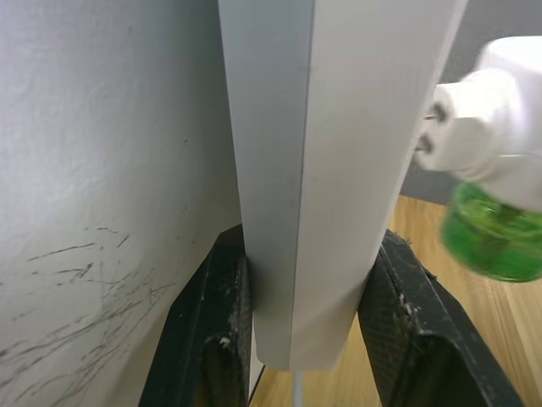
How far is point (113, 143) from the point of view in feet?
0.22

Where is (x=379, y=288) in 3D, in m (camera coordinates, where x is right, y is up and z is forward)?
(0.023, -0.018, 0.070)

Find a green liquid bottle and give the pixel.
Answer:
(495,240)

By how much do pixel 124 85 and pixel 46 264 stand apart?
3.7cm

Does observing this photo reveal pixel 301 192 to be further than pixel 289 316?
No

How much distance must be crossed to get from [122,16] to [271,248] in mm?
53

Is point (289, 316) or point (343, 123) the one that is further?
point (289, 316)

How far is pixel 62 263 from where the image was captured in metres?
0.07

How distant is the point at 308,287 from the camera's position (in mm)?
74

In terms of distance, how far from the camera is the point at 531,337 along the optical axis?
341mm

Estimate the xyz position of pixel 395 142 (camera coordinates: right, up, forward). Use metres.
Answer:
(0.021, 0.010, 0.057)

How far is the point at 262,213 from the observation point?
6.4cm

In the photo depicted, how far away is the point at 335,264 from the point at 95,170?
2.04 inches

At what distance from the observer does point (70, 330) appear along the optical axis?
0.230 ft

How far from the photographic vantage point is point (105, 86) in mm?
63

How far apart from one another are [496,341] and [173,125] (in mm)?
393

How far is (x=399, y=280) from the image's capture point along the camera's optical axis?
0.07 m
